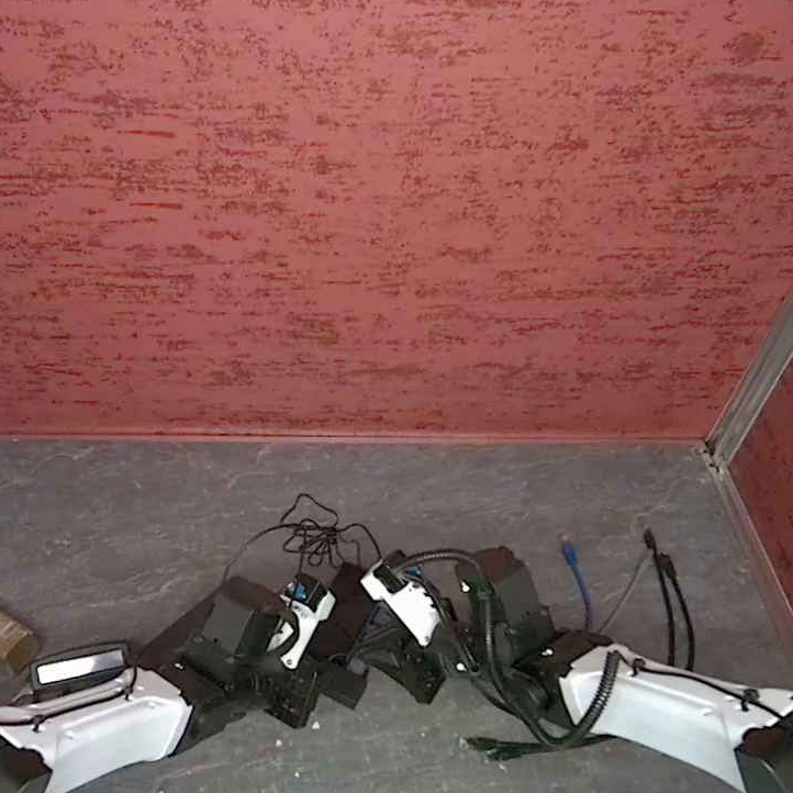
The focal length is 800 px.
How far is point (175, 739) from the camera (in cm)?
64.2
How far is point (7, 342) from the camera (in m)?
1.132
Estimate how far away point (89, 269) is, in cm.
104.3
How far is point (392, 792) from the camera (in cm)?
89.4
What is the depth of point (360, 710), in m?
0.957
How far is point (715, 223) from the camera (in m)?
0.996
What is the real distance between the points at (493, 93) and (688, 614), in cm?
68.3
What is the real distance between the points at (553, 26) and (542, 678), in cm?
65.7
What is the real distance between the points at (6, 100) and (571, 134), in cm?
63.2
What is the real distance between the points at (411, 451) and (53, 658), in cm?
60.6
